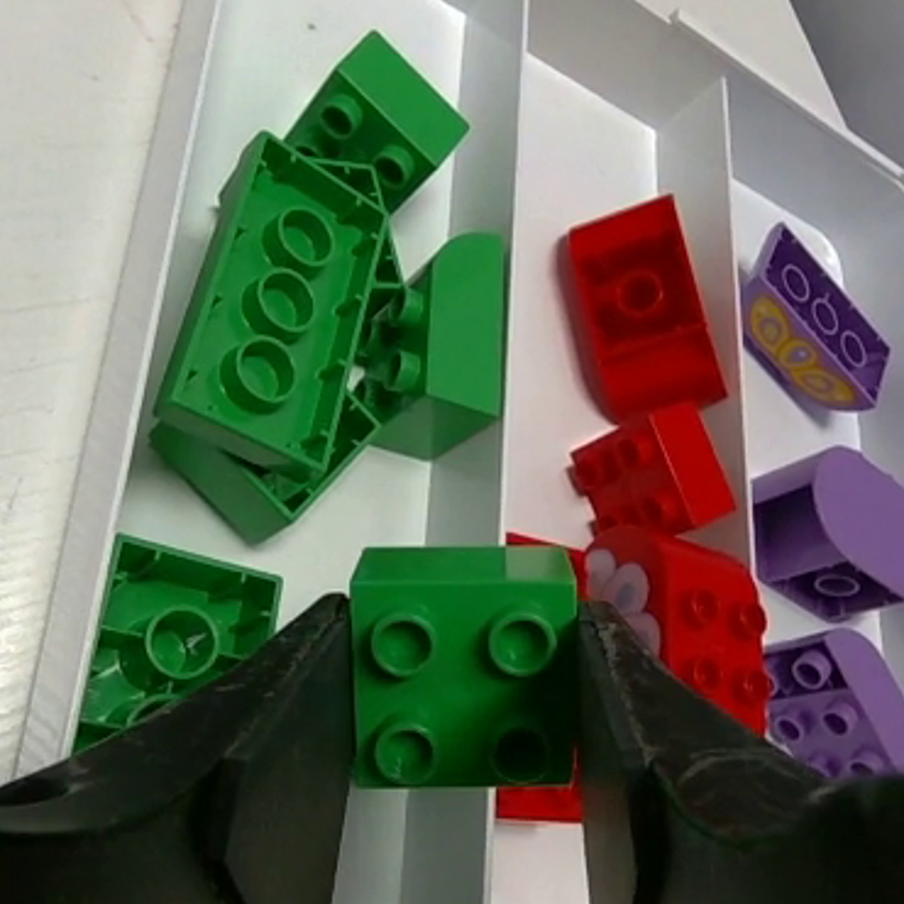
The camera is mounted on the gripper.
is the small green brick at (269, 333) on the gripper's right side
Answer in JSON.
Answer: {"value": false}
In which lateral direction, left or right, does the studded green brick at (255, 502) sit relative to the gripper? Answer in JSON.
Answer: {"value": "left"}
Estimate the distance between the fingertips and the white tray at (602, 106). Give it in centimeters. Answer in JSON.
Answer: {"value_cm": 23.3}
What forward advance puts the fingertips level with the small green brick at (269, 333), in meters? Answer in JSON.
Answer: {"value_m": 0.062}
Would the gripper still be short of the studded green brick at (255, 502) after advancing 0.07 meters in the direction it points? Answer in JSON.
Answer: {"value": false}
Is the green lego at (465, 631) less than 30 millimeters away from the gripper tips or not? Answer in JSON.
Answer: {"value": true}
